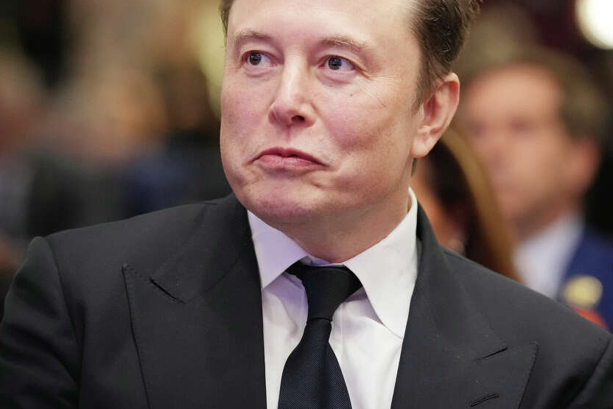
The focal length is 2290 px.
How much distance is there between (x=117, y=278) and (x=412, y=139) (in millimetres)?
634

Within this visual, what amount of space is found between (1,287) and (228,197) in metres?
4.52

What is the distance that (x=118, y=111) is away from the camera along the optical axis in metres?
16.4

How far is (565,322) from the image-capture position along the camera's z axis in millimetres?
4362

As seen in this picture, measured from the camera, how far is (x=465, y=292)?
448 cm

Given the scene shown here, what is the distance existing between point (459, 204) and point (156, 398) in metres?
2.32

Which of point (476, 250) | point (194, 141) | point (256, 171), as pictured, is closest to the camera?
point (256, 171)

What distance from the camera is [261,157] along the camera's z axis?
155 inches

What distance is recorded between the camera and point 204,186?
10.2 m

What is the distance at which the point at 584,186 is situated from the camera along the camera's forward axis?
9.02 metres

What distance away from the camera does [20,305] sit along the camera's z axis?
3973 millimetres

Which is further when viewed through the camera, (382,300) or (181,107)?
(181,107)

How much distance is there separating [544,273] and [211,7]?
1616 centimetres

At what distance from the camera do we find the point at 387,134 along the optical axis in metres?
4.08

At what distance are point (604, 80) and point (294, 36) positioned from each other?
10.9m

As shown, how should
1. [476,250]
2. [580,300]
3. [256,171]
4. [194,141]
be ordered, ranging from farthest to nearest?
[194,141], [580,300], [476,250], [256,171]

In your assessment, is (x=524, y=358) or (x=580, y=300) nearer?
(x=524, y=358)

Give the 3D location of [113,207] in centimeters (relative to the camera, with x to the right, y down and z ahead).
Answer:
(-104, 2, 1228)

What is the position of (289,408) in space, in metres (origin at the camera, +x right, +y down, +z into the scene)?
(-0.03, 0.35, 3.95)

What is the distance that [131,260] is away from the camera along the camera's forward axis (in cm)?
418

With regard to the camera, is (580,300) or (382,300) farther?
(580,300)

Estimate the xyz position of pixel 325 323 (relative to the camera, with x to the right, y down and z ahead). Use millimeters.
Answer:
(34, 212, 4089)

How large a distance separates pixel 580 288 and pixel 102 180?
17.2 ft
